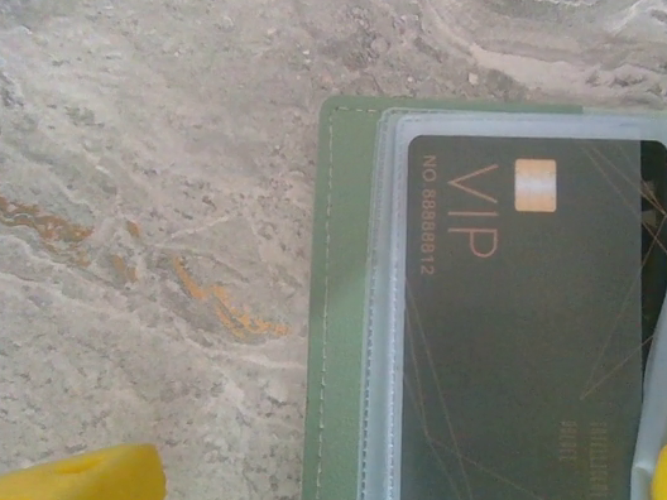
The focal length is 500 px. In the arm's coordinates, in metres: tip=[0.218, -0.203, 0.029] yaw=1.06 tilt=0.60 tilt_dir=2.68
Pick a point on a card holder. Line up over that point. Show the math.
Card holder: at (344, 363)
Where the gripper would land: (407, 465)
Gap right in the image: about -0.013 m
Gap up in the image: about 0.020 m
Image right, in the arm's axes = (cos(yaw), sin(yaw)) = (cos(1.06), sin(1.06)) = (0.489, 0.872)
Image up, in the arm's axes = (-sin(yaw), cos(yaw)) = (-0.872, 0.489)
Move = gap right * image right + gap up * image up = -0.013 * (0.489, 0.872) + 0.020 * (-0.872, 0.489) = (-0.024, -0.002) m
Goal = tip + move = (0.218, -0.203) + (-0.024, -0.002) = (0.194, -0.205) m
Length of the move = sqrt((-0.024)^2 + (-0.002)^2) = 0.024 m
Lined up before the move (within 0.02 m)? 0.024 >= 0.02, so no
